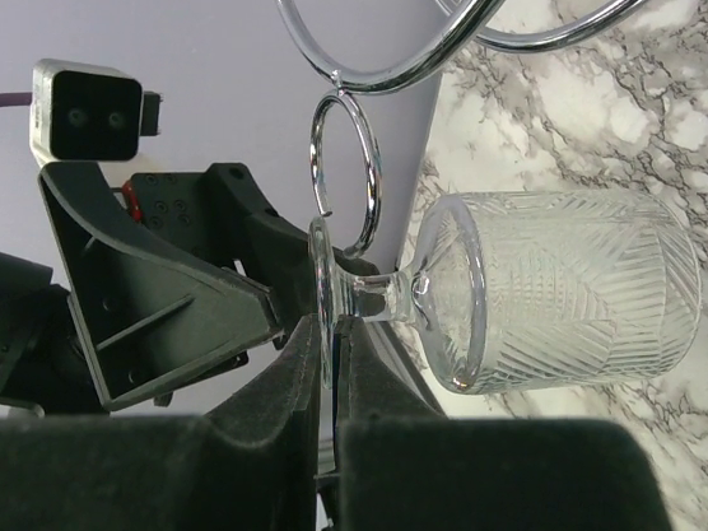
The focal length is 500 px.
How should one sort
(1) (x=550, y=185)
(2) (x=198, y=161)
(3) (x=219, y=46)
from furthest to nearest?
(2) (x=198, y=161) → (3) (x=219, y=46) → (1) (x=550, y=185)

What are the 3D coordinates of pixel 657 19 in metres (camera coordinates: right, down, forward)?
(0.184, -0.149, 0.296)

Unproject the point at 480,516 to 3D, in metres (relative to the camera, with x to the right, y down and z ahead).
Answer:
(0.007, 0.015, 0.029)

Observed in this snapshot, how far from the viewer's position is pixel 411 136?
0.601 metres

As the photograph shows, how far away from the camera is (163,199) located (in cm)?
23.3

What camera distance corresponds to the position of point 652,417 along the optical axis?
314mm

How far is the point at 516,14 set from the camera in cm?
41.5

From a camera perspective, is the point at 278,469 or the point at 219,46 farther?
the point at 219,46

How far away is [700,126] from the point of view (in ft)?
0.904

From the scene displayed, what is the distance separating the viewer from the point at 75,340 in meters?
0.263

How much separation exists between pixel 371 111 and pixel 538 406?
364 millimetres

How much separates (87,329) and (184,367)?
0.045m

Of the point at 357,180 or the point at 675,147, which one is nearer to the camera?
the point at 675,147

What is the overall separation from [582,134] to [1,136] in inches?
20.59

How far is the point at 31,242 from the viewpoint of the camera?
54.1 centimetres

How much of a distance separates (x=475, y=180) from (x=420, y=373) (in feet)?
0.837

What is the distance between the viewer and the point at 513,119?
16.73 inches

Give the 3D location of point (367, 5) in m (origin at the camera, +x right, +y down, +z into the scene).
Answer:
(0.014, -0.272, 0.517)

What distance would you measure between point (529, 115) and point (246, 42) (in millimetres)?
289

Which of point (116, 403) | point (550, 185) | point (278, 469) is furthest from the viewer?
point (550, 185)

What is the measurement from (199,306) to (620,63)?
1.022 feet

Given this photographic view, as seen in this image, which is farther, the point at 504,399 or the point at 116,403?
the point at 504,399

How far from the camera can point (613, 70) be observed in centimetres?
32.8
